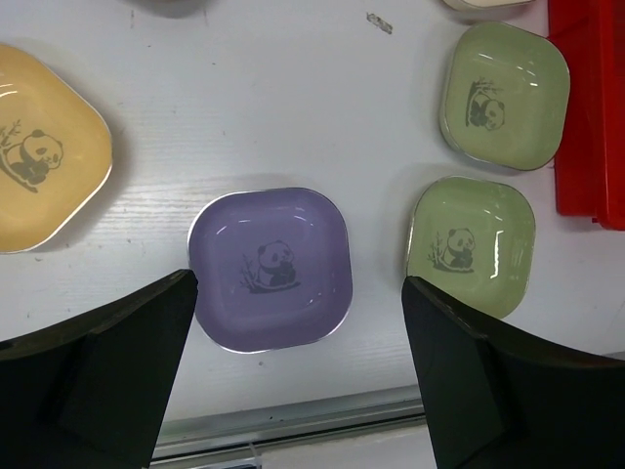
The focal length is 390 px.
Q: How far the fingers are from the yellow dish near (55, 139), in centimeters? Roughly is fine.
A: ~30 centimeters.
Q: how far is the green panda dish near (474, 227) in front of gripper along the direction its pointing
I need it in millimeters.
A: ~195 millimeters.
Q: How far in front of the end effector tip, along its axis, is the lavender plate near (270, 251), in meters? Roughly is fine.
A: ~0.14 meters.
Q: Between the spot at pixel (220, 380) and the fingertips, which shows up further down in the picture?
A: The spot at pixel (220, 380).
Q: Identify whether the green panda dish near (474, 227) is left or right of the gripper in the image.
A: Right.
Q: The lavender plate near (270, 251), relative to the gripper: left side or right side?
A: Left.
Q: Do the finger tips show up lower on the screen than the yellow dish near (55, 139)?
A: Yes.
